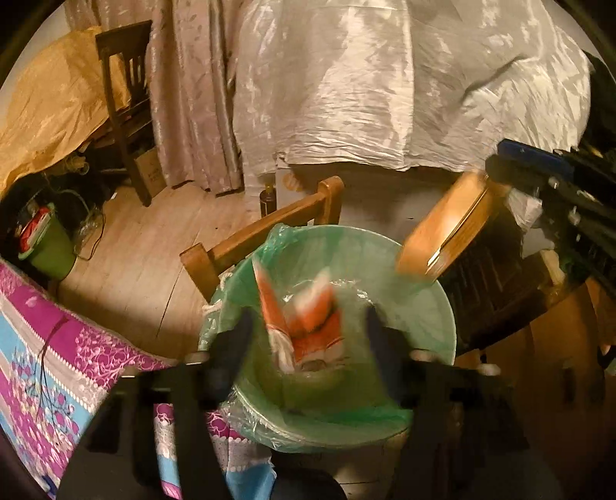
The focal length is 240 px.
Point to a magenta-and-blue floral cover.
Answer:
(58,358)

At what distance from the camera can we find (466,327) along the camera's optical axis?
0.657 meters

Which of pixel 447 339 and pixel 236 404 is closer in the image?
pixel 236 404

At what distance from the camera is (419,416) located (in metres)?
0.048

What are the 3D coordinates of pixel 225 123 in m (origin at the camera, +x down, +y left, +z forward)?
(-0.589, 0.375, 0.885)

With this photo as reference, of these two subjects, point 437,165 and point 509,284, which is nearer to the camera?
point 437,165

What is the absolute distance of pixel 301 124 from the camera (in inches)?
14.88

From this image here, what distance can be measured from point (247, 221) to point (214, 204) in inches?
8.78

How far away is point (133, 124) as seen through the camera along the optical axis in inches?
31.62

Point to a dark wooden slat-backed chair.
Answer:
(127, 108)

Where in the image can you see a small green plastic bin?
(48, 250)

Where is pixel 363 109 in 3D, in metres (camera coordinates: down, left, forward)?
(-0.229, -0.084, 0.311)

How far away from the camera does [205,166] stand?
1015 millimetres

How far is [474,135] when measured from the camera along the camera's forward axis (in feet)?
1.327

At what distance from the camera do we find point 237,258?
0.957 feet

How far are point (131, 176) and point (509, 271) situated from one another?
64.22 inches

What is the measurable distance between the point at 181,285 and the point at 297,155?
0.704m

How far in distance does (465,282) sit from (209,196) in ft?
4.038

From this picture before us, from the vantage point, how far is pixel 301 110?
37.1cm

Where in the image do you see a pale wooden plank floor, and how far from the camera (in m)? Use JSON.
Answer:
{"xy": [127, 265], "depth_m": 0.845}

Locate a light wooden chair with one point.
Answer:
(262, 235)
